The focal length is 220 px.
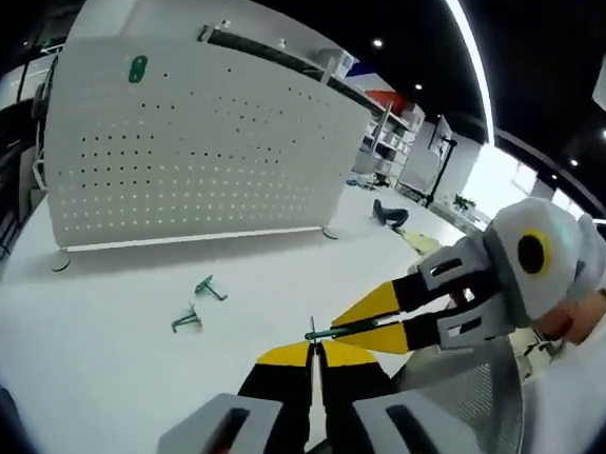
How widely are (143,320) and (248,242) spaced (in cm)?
29.1

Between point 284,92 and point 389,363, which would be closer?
point 389,363

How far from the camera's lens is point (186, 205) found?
0.383m

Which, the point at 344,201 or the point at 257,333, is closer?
the point at 257,333

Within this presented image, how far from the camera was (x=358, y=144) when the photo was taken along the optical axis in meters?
0.570

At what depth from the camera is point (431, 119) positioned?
454.2cm

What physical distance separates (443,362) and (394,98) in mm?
5145

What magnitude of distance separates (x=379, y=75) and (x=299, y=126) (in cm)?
440.6

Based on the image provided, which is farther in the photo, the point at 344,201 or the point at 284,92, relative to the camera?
the point at 344,201

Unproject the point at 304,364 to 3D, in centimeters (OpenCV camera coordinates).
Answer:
(0.0, 5.3, 7.5)

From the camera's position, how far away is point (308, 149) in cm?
48.4

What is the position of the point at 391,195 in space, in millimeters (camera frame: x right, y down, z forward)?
(699, -256, 1658)

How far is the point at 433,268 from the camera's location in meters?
0.134

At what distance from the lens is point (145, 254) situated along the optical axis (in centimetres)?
33.8

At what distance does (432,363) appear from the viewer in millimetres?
245

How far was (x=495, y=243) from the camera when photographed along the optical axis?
11.0cm

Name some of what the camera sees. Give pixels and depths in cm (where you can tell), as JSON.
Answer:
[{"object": "white tabletop", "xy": [126, 379]}, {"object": "white pegboard", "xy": [190, 147], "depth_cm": 33.2}]

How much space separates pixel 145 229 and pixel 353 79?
13.226 ft
